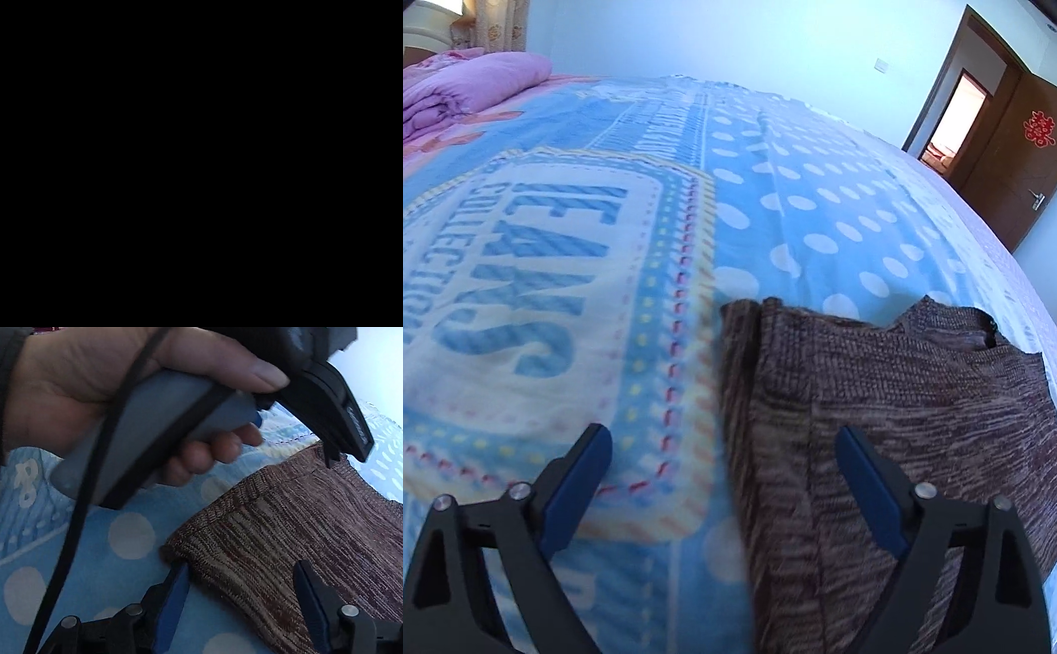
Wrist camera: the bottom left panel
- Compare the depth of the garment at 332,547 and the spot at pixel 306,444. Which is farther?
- the spot at pixel 306,444
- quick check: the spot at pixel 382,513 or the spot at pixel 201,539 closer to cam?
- the spot at pixel 201,539
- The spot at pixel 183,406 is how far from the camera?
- about 9.8 centimeters
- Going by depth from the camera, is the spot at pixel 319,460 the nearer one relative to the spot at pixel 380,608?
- no
